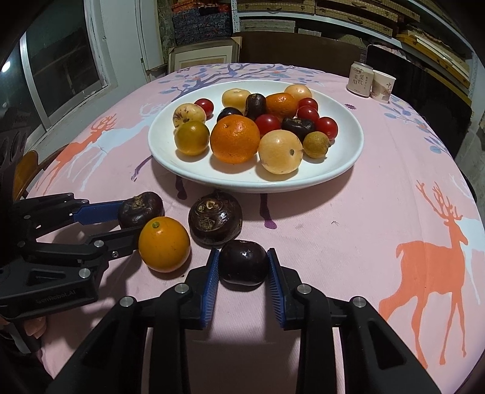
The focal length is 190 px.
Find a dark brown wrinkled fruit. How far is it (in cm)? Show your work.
Location: (216, 215)
Edges: (191, 229), (240, 207)
Size in the image = √((240 - 191)² + (229 - 207)²) = 54 px
Physical size ≈ 4.0 cm
Distance from the camera = focal length · physical size / size in the image = 190 · 4.0 / 54 = 14.1 cm
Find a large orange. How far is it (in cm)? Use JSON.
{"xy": [235, 136], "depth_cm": 15.1}
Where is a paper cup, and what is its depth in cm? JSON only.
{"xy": [382, 91], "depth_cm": 31.5}
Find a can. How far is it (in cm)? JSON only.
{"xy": [361, 77], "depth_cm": 31.2}
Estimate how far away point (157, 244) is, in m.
0.103
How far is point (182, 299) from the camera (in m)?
0.071
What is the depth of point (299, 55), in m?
0.913
